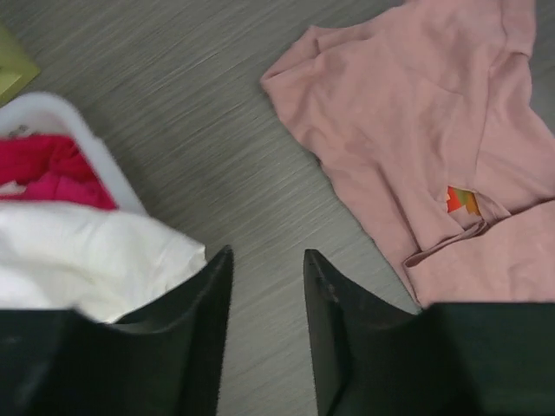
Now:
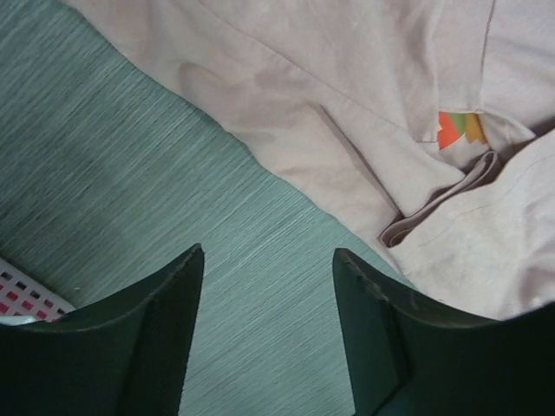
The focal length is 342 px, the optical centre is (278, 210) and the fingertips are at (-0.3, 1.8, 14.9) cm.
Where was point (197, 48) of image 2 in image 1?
[320, 122]
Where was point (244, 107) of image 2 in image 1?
[336, 157]
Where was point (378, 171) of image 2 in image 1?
[408, 215]
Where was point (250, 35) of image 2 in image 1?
[348, 121]
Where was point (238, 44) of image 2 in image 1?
[341, 125]
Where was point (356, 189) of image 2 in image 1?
[391, 224]
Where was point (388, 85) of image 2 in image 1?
[418, 162]
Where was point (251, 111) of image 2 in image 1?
[339, 160]
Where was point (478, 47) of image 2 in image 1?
[473, 155]
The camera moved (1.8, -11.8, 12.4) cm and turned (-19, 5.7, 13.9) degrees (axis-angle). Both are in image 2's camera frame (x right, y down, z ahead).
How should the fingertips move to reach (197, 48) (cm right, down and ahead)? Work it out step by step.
Same point in image 1: (320, 122)
Lens distortion: small
Corrected for the turn = (320, 122) rotated by (19, -5.7, -13.9) degrees = (249, -19)
Parallax in y = -19 - 48 = -67 px
Pixels from centre = -19 - 210 = -229 px
Depth = (focal length * move down - pixels from centre * move ahead) / parallax = (342 * (-11.8) - (-229) * 12.4) / (-67) = (-4035.6 - (-2839.6)) / (-67) = -1196 / (-67) = 17.9 cm
Right of the camera = (x - centre x) * depth / focal length = (197 - 278) * 17.9 / 342 = -4.2 cm
Down from the camera = (y - centre y) * depth / focal length = (48 - 210) * 17.9 / 342 = -8.5 cm
Offset = (right, down, depth) - fingertips = (-4.2, -8.5, 17.9) - (-0.3, 1.8, 14.9) = (-3.9, -10.3, 3.0) cm
Between the fingers? no
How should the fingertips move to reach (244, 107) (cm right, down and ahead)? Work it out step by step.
Same point in image 1: (336, 157)
Lens distortion: small
Corrected for the turn = (336, 157) rotated by (19, -5.7, -13.9) degrees = (276, 22)
Parallax in y = 22 - 107 = -85 px
Pixels from centre = 22 - 210 = -188 px
Depth = (focal length * move down - pixels from centre * move ahead) / parallax = (342 * (-11.8) - (-188) * 12.4) / (-85) = (-4035.6 - (-2331.2)) / (-85) = -1704.4 / (-85) = 20.1 cm
Right of the camera = (x - centre x) * depth / focal length = (244 - 278) * 20.1 / 342 = -2.0 cm
Down from the camera = (y - centre y) * depth / focal length = (107 - 210) * 20.1 / 342 = -6.1 cm
Offset = (right, down, depth) - fingertips = (-2.0, -6.1, 20.1) - (-0.3, 1.8, 14.9) = (-1.7, -7.9, 5.2) cm
Between the fingers? no
